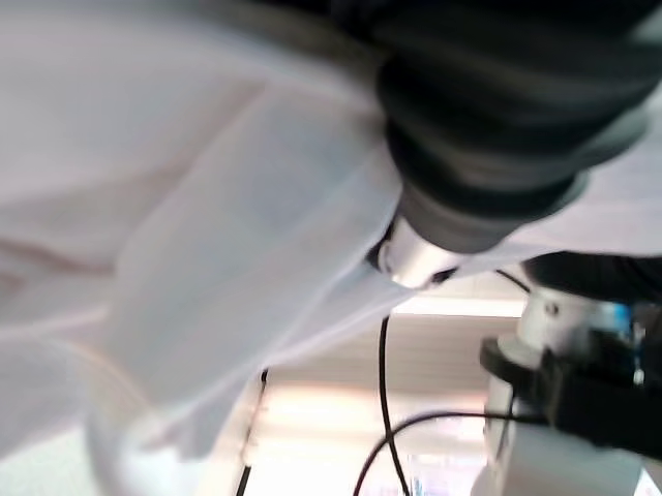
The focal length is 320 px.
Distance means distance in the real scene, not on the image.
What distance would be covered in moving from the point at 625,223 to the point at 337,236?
0.350 ft

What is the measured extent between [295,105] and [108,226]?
0.07m

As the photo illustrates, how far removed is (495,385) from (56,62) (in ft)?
0.98

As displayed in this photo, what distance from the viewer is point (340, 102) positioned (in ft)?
0.27

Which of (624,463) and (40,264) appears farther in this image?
(624,463)

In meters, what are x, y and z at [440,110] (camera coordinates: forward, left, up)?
(0.066, -0.021, 0.032)

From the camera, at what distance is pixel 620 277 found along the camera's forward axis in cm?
21.5

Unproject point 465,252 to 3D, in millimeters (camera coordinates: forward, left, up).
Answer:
(94, -37, 4)

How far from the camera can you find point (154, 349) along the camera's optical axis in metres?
0.10

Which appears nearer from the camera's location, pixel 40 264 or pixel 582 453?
pixel 40 264

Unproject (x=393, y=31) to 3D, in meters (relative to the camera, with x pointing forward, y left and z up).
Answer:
(0.062, -0.011, 0.046)

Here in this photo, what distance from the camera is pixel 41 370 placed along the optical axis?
14.6 centimetres

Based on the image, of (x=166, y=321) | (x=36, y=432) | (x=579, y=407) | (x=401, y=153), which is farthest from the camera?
(x=579, y=407)

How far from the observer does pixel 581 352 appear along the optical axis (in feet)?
0.69

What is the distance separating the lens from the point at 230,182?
3.57 inches

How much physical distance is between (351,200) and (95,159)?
0.242 ft

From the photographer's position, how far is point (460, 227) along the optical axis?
0.274 ft

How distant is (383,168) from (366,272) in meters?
0.04

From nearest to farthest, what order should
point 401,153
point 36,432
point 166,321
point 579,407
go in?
point 401,153
point 166,321
point 36,432
point 579,407

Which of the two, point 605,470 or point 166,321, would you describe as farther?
point 605,470

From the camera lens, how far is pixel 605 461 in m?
0.21

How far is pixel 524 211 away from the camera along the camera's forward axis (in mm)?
71

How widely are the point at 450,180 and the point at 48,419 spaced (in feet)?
0.78
